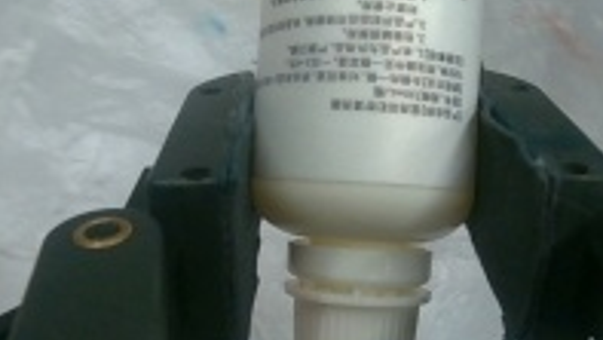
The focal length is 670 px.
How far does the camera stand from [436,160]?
9.4 cm

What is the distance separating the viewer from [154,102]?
23.1 cm

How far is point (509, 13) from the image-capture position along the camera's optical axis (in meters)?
0.290

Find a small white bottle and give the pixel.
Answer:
(371, 53)

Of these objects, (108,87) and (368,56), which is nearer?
(368,56)

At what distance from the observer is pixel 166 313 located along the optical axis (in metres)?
0.070

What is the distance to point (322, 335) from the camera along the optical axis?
0.096 m

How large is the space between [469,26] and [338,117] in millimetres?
26

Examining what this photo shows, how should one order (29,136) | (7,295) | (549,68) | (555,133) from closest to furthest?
(555,133) < (7,295) < (29,136) < (549,68)

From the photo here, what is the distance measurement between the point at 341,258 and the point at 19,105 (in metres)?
0.164

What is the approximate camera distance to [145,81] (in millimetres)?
236

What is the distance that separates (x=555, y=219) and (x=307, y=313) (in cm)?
3.9

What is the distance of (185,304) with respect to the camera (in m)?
0.084

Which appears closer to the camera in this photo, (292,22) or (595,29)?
(292,22)

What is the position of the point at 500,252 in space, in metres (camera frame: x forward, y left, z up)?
(0.089, -0.027, -0.011)

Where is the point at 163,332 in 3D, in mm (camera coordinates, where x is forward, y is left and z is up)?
(65, 13, -16)

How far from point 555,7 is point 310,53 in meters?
0.239

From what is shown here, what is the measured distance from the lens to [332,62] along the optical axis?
95 mm
